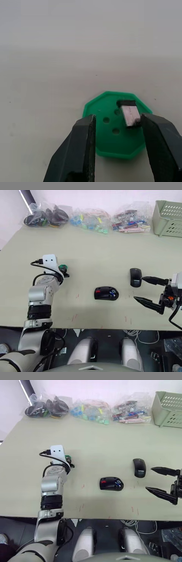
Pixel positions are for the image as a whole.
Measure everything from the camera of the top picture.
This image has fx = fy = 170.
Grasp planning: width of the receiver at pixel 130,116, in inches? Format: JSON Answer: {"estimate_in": 0.4}
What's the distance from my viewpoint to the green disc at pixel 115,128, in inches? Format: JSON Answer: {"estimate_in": 4.2}
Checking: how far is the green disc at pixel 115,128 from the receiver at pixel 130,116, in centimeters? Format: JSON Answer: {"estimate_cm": 1.2}
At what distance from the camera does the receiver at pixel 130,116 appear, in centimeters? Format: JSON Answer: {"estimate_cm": 10.5}
